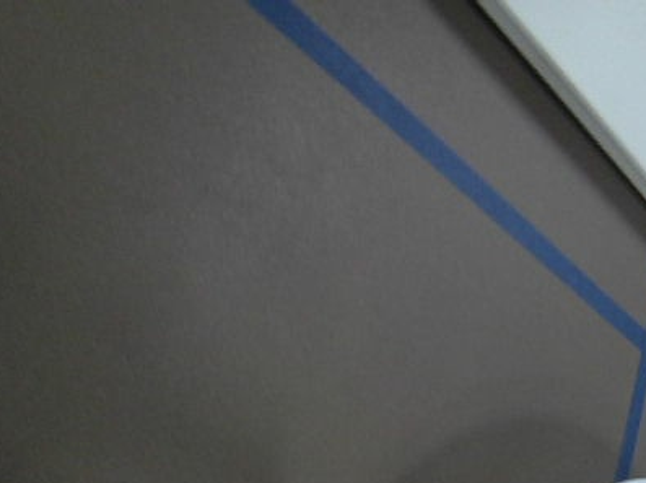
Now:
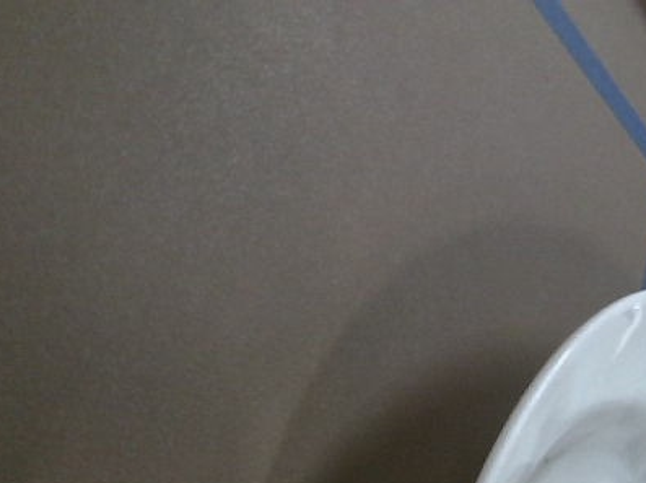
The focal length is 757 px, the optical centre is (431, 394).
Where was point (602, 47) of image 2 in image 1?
[579, 254]
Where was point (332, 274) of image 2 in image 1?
out of view
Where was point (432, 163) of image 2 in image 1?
[423, 392]
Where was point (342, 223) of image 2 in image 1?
[348, 459]
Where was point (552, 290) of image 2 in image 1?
[533, 470]
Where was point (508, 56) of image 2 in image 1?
[491, 287]
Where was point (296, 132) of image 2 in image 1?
[311, 399]
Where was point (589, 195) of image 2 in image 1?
[568, 382]
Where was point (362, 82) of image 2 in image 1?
[364, 345]
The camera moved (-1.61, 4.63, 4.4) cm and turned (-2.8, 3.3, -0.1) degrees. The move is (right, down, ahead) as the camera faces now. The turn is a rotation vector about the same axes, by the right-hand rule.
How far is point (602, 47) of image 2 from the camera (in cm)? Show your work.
Same point in image 1: (579, 254)
Lens distortion: small
With the camera's turn undone = (579, 254) rotated by (2.8, -3.3, 0.1) degrees = (536, 217)
Disparity in y = 217 - 47 = 170 px
Pixels from centre = 217 - 394 = -177 px
Depth = (focal length * move down - pixels from centre * move ahead) / disparity = (757 * 4.63 - (-177) * 4.4) / 170 = (3504.91 - (-778.8)) / 170 = 4283.71 / 170 = 25.2 cm
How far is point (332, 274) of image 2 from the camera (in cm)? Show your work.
Same point in image 1: out of view, so can't triangulate
Estimated depth ≈ 16.8 cm
